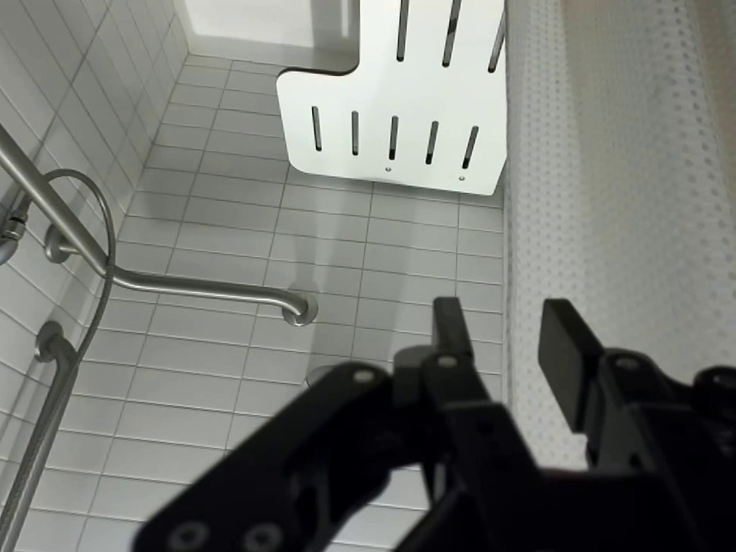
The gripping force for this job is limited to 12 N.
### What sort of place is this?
It looks like a tiled shower area in a bathroom.

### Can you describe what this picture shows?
A dark gripper is in front of a white-tiled shower area with metal grab bars, a slotted white seat, a shower hose and a pale textured curtain.

### How far does the camera sit from the surface at (62, 385)? In cm, please.
Its depth is about 109.2 centimetres.

### Need the farther of the surface at (90, 295) and the curtain near (624, 192) from the camera.
The farther one is the surface at (90, 295).

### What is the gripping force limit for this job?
The gripping force limit is 12 N.

### Relative to the camera, is the surface at (29, 311) farther off than the surface at (211, 304)?
Nope.

